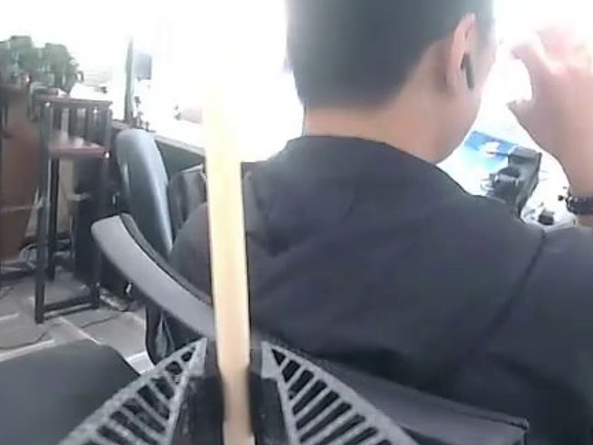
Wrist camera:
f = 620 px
<question>Please estimate how far the grey floor at (28, 326) lies from the black office chair at (140, 187).</question>
<answer>approximately 17.8 inches</answer>
<question>depth from camera for the grey floor at (28, 326)</question>
<answer>approximately 44.0 inches</answer>
<question>At what distance from the camera does the point at (95, 7) appear?</question>
<answer>approximately 51.2 inches</answer>
<question>How far away from the viewer does the black office chair at (140, 187) sit?</question>
<answer>approximately 33.4 inches</answer>
